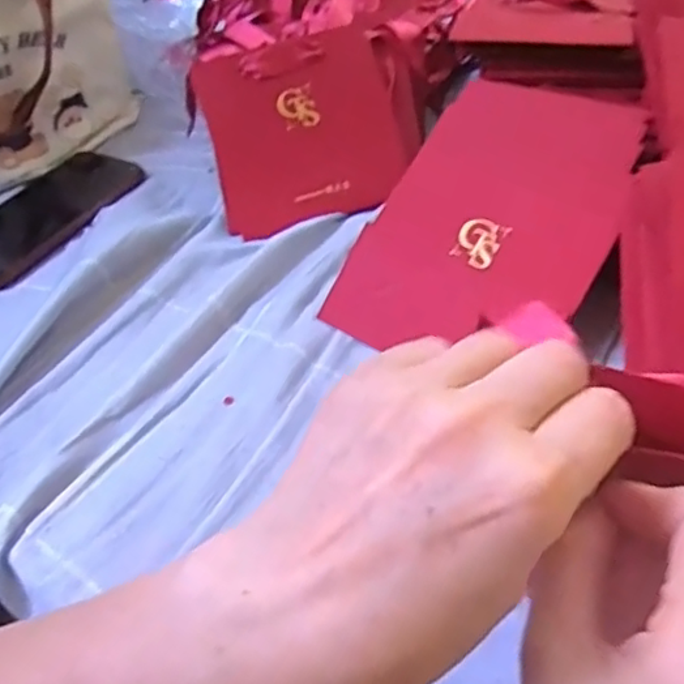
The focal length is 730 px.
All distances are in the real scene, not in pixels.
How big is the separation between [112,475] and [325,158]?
0.28 m

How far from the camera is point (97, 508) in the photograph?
0.38 meters

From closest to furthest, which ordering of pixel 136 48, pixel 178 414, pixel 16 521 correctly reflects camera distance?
pixel 16 521, pixel 178 414, pixel 136 48

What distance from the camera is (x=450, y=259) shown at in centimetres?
45.0

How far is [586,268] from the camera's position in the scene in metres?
0.42

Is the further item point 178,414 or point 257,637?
point 178,414

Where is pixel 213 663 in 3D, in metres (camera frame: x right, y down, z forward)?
(-0.031, 0.077, 0.182)

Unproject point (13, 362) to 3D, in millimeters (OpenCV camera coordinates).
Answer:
(-199, 12, 438)

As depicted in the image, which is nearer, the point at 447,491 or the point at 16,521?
the point at 447,491

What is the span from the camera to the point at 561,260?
426 millimetres

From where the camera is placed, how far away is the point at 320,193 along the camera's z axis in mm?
542

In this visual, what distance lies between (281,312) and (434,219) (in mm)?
114

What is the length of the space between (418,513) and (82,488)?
0.876 ft

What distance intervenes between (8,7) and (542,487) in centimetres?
56.3

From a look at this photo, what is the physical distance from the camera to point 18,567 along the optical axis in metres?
0.36

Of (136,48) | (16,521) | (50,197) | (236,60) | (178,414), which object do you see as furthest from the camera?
(136,48)

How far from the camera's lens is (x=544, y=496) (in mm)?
170

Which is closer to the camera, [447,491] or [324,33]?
[447,491]

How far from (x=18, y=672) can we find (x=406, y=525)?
0.450 feet

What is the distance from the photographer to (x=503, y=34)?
1.943 feet

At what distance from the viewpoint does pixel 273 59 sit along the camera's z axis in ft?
1.75

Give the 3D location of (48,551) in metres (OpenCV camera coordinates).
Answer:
(-0.145, 0.103, 0.366)

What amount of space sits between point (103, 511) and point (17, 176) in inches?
13.67
